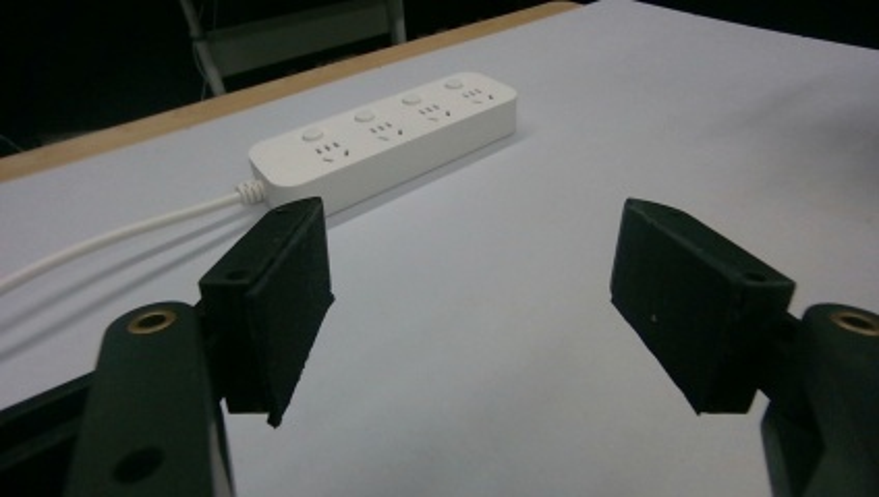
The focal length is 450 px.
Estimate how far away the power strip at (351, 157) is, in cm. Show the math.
Real span ≈ 19.7 cm
Opposite edges: (262, 189), (514, 100)
Span in pixels = sqrt((514 - 262)^2 + (189 - 100)^2) = 267 px
Distance from the camera = focal length * real span / span in pixels = 450 * 19.7 / 267 = 33.2 cm
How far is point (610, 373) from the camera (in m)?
0.204
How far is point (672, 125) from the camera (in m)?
0.373
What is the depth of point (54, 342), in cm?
22.7
